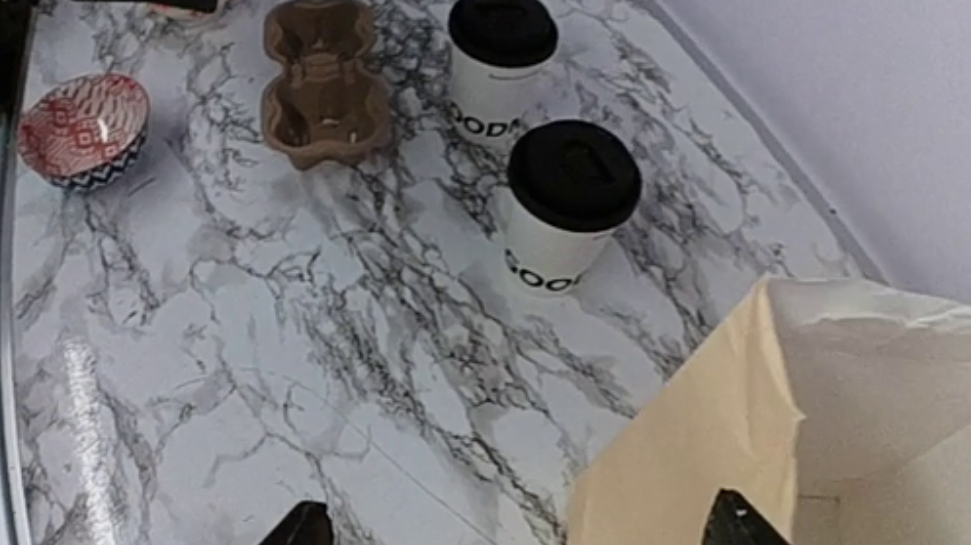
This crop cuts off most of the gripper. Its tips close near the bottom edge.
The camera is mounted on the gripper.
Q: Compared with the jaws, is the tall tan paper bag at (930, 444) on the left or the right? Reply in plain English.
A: To bring the tool in line with the tall tan paper bag at (930, 444), nudge it right.
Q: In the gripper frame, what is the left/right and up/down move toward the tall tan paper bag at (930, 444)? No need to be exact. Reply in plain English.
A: Aligning the claw with the tall tan paper bag at (930, 444) in the gripper frame takes 25 cm right and 19 cm down.
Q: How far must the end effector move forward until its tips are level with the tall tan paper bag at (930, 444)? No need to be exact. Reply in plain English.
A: Ignoring sideways offset, the tall tan paper bag at (930, 444) is ahead of the fingertips along the approach axis by 17 cm.
